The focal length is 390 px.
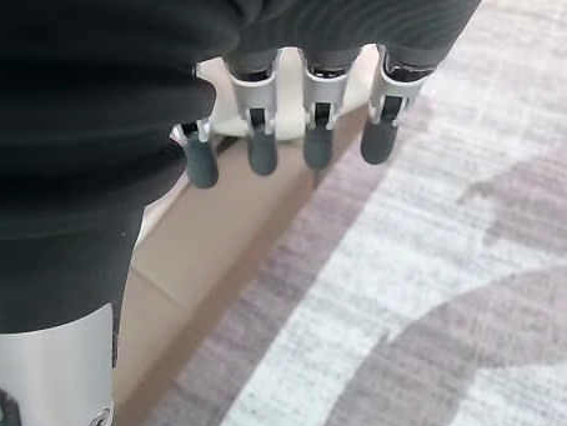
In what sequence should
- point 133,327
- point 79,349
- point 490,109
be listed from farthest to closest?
point 490,109 > point 133,327 > point 79,349

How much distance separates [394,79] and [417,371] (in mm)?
505

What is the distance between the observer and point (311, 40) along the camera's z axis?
0.342 ft

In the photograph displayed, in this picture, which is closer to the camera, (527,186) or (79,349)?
(79,349)

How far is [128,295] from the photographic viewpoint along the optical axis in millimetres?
337

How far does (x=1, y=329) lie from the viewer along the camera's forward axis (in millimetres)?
66

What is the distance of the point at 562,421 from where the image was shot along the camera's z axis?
0.49 m

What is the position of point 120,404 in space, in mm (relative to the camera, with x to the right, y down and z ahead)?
(-139, 163, 322)

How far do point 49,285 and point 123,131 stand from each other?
1.14 inches

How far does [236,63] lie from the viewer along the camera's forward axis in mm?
118

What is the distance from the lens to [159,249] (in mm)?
360

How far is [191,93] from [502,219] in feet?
2.30

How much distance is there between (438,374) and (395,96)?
501mm

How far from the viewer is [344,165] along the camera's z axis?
728 mm

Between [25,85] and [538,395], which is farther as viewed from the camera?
[538,395]

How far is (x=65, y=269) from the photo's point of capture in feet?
0.21

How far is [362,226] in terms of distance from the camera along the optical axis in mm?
660

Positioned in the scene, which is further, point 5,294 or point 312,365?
point 312,365

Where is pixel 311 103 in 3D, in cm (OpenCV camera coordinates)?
(1.1, -4.2, 15.2)

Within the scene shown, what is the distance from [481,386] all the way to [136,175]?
1.943ft

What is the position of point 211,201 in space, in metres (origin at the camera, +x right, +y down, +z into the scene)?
(-0.072, -0.011, 0.392)

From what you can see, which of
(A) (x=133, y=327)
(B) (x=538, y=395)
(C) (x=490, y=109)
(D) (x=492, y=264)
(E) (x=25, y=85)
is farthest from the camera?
(C) (x=490, y=109)
